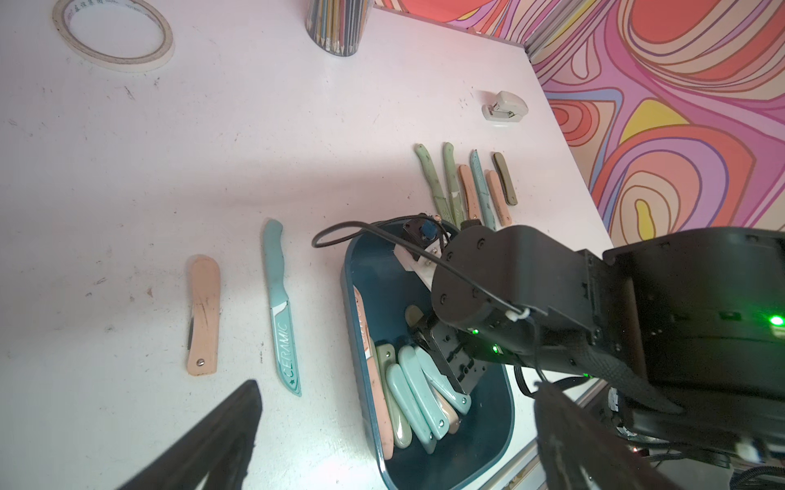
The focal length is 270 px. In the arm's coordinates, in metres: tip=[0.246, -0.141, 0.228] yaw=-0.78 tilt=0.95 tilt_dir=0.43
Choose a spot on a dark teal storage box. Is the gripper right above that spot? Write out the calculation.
Dark teal storage box: pixel (470, 451)
Going straight down, the gripper lands at: (298, 374)
Gap right in the image ~ 0.175 m
Gap up in the image ~ -0.070 m
Image right, in the arm's axes = (cos(yaw), sin(yaw)) = (cos(-0.78), sin(-0.78)) = (0.711, -0.703)
Image up, in the arm's axes = (-sin(yaw), cos(yaw)) = (0.703, 0.711)
Move = gap right * image right + gap up * image up = 0.175 * (0.711, -0.703) + (-0.070) * (0.703, 0.711) = (0.075, -0.173) m
Goal = tip + move = (0.246, -0.141) + (0.075, -0.173) = (0.321, -0.314) m
Distance to move = sqrt(0.075**2 + (-0.173)**2) = 0.189 m
Lined up (within 0.02 m)? 0.189 >= 0.02, so no
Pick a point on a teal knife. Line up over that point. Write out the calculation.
Teal knife: pixel (271, 237)
Going straight down, the gripper lands at: (298, 374)
Gap right in the image ~ -0.045 m
Gap up in the image ~ 0.126 m
Image right, in the arm's axes = (cos(yaw), sin(yaw)) = (cos(-0.78), sin(-0.78)) = (0.711, -0.703)
Image up, in the arm's axes = (-sin(yaw), cos(yaw)) = (0.703, 0.711)
Move = gap right * image right + gap up * image up = -0.045 * (0.711, -0.703) + 0.126 * (0.703, 0.711) = (0.057, 0.121) m
Goal = tip + move = (0.246, -0.141) + (0.057, 0.121) = (0.303, -0.020) m
Distance to move = sqrt(0.057**2 + 0.121**2) = 0.134 m
Lined up before moving (within 0.02 m)? 0.134 >= 0.02, so no
